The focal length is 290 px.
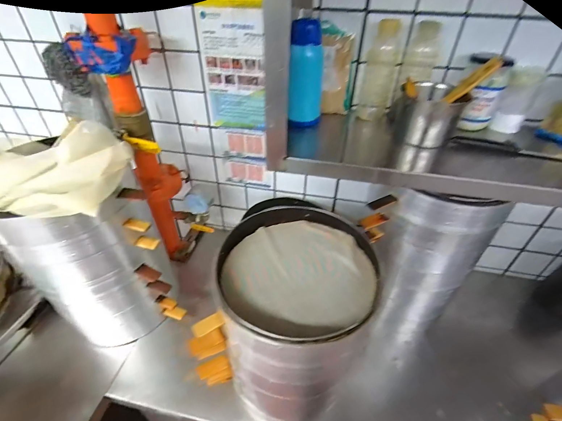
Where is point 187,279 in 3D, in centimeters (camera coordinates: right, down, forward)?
(-35.1, 25.7, 108.9)

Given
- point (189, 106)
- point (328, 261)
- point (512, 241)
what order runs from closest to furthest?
point (328, 261), point (189, 106), point (512, 241)

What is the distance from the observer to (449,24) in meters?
0.72

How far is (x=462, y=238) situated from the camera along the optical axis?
60.2 centimetres

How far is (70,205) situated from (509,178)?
3.215 ft

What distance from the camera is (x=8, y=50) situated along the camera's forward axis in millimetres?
877

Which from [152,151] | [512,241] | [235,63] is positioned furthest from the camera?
[512,241]

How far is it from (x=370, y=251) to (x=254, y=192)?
22.47 inches

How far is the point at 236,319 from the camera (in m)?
0.42

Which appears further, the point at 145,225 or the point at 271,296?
the point at 145,225

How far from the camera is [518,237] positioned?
0.94 meters

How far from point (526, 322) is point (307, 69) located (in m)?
1.05

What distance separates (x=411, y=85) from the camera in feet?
2.14

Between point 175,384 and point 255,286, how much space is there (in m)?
0.57

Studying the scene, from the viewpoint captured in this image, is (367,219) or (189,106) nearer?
(367,219)

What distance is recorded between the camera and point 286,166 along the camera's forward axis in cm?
57.1

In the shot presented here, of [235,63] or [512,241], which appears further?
[512,241]

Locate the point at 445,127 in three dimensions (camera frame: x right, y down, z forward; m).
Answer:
(0.356, -0.180, 0.629)

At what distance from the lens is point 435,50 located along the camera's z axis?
0.64 meters

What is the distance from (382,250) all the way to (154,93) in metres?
0.79

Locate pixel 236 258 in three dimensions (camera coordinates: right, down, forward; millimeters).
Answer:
(-83, 90, 543)

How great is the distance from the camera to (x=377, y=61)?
66.0cm

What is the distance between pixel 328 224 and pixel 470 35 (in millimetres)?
689
